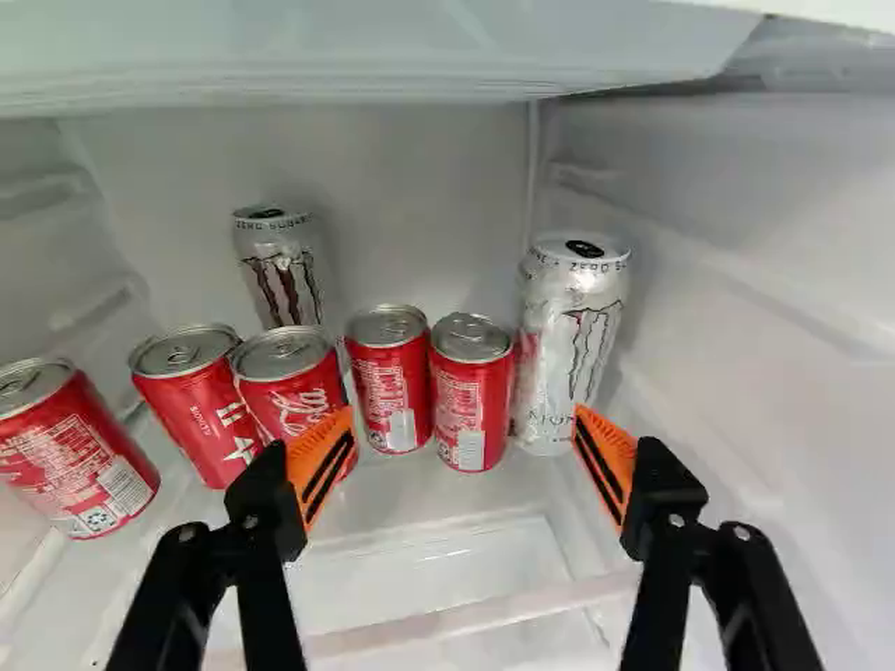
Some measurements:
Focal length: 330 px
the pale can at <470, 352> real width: 0.05 m
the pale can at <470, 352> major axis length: 0.11 m
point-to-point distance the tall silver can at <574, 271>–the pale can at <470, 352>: 0.07 m
